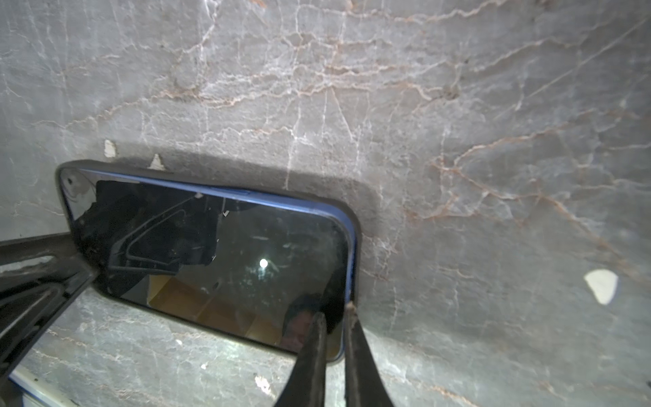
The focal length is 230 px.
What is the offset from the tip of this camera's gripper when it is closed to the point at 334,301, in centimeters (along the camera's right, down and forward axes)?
(0.1, -0.8, 0.3)

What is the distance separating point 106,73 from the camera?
0.364 ft

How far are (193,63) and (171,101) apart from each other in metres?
0.02

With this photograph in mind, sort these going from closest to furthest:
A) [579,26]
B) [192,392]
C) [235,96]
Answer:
[579,26]
[235,96]
[192,392]

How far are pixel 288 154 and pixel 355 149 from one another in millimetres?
29

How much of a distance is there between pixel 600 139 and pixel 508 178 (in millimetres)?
27

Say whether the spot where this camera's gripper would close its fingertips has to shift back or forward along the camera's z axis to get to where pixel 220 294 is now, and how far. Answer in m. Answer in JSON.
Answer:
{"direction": "forward", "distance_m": 0.018}

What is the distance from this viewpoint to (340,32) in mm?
84

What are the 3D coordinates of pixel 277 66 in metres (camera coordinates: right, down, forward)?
(-0.022, -0.048, 0.091)

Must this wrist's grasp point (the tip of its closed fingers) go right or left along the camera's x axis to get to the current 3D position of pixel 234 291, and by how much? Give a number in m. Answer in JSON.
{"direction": "left", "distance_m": 0.047}

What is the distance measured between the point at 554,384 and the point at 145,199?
19.0 centimetres

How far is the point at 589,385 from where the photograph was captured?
88 mm

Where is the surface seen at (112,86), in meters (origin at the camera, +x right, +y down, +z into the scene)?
(-0.108, -0.049, 0.112)

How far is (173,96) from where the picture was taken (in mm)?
105

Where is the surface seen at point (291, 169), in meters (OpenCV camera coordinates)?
(-0.018, -0.010, 0.099)

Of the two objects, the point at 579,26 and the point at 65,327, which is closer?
the point at 579,26

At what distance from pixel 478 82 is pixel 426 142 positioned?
0.93 inches

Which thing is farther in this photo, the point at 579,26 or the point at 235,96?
the point at 235,96

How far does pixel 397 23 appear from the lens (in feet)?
0.26

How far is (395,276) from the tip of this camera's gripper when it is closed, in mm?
33

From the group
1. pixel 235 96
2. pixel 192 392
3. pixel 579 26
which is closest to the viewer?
pixel 579 26

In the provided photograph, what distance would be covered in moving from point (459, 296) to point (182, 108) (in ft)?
0.47

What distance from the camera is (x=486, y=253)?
87 millimetres

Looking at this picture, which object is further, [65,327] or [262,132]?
[65,327]

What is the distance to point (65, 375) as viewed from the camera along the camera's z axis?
175 millimetres

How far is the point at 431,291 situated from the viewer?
0.10 m

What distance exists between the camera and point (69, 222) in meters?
0.12
